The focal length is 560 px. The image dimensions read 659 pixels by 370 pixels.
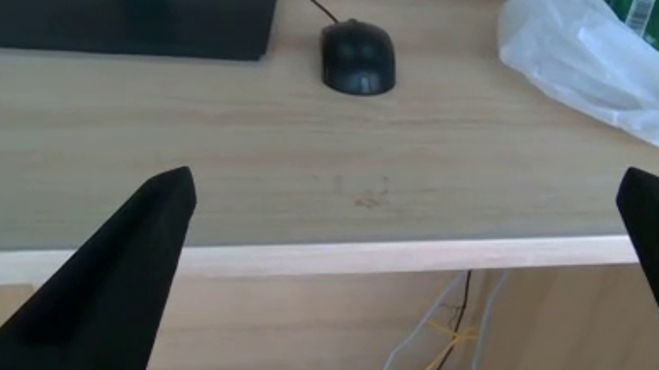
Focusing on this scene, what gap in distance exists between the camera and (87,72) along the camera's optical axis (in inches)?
14.77

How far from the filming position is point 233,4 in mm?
469

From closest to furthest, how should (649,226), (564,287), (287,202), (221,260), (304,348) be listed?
(649,226)
(221,260)
(287,202)
(564,287)
(304,348)

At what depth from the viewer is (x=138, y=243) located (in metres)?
0.103

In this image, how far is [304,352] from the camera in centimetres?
101.3

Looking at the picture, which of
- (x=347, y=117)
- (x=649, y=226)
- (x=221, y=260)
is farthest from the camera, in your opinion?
(x=347, y=117)

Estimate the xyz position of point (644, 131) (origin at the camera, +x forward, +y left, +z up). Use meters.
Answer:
(0.321, -0.190, 0.032)

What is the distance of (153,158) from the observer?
29.3 centimetres

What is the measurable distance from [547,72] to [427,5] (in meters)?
0.196

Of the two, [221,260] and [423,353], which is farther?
[423,353]

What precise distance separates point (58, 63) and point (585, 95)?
34.6cm

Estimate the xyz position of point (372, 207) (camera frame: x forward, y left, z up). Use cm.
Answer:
(26.6, -2.2, -1.2)

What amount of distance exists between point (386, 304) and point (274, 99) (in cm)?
66.0

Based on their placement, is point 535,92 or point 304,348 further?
point 304,348

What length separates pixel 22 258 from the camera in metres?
0.231

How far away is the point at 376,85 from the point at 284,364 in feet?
2.556

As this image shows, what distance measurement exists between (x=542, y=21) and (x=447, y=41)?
104 millimetres

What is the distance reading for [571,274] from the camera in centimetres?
66.7

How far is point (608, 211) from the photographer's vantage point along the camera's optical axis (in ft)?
0.891

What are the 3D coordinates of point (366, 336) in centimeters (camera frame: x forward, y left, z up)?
(100.0, -6.9, -28.0)

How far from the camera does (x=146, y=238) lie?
10.6 cm

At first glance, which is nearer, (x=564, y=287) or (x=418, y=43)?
(x=418, y=43)

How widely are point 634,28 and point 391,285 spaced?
2.001 ft
